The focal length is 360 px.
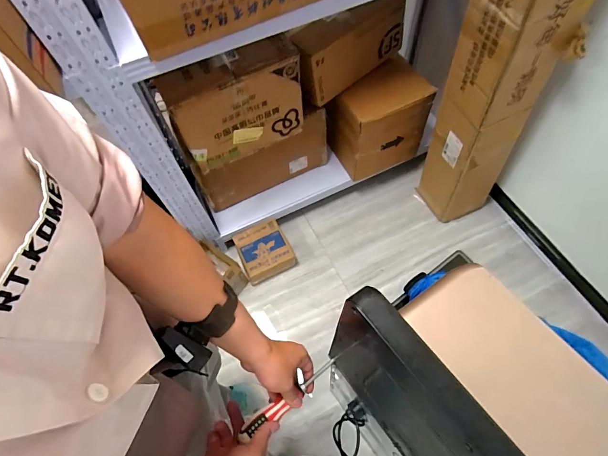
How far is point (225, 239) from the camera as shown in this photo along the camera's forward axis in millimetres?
1507

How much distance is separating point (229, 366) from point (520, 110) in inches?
50.77

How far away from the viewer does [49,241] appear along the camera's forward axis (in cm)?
21.3

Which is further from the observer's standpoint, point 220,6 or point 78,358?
point 220,6

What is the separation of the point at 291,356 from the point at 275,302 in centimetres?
96.0

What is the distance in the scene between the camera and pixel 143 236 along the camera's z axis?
1.212ft

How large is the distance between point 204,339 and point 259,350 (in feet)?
0.252

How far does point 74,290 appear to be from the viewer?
0.802 feet

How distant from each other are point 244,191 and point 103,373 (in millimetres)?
1238

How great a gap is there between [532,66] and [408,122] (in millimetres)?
478

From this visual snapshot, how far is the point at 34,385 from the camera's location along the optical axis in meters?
0.202

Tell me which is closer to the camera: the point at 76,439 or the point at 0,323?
the point at 0,323

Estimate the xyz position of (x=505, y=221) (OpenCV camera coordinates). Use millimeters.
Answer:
(934, -30, 1631)

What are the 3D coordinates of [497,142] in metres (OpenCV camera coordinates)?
(0.653, -0.288, 1.191)

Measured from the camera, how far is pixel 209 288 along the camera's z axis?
42.7 centimetres

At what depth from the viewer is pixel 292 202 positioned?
1531 mm

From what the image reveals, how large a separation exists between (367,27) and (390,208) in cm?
78.1

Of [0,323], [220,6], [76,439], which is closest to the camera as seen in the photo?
[0,323]

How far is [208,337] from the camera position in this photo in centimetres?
46.0

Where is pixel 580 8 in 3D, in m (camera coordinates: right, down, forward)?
(0.638, -0.504, 0.811)

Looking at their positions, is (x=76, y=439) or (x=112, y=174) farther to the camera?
(x=112, y=174)

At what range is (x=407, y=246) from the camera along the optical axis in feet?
5.127

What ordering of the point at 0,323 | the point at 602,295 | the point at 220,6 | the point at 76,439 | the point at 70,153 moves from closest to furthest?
the point at 0,323, the point at 76,439, the point at 70,153, the point at 220,6, the point at 602,295
